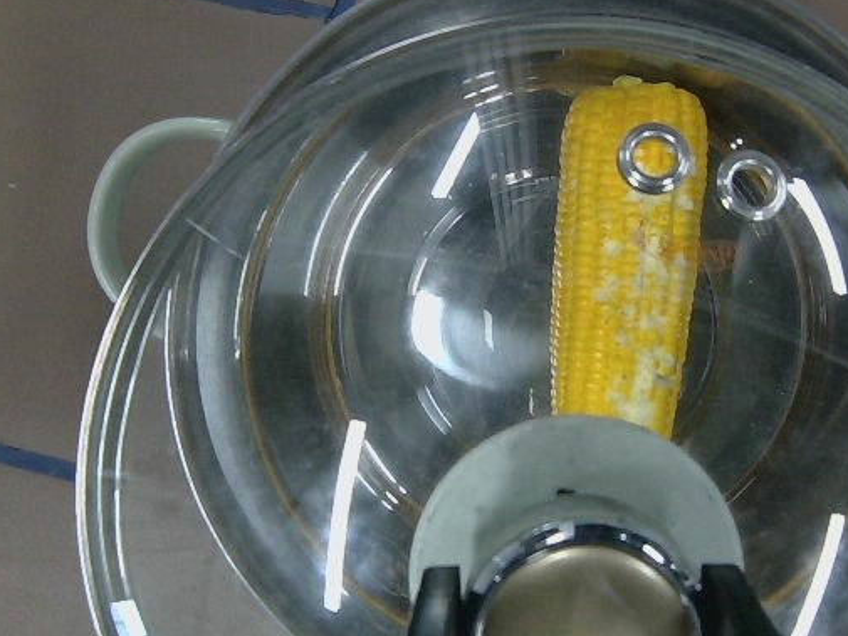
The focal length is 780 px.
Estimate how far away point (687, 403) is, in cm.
28.4
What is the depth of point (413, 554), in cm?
16.1
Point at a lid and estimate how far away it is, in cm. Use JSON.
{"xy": [353, 281], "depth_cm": 25.4}
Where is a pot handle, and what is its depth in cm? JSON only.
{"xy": [140, 146], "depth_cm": 23.7}
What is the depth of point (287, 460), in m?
0.255
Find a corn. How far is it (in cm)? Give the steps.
Location: (628, 244)
Opposite edges: (554, 251), (700, 260)
Size in the image = √((700 - 554)² + (260 - 251)²) = 146 px
Actual size ≈ 4.9 cm
Distance from the camera = focal length · actual size / size in the image = 780 · 4.9 / 146 = 26.2 cm
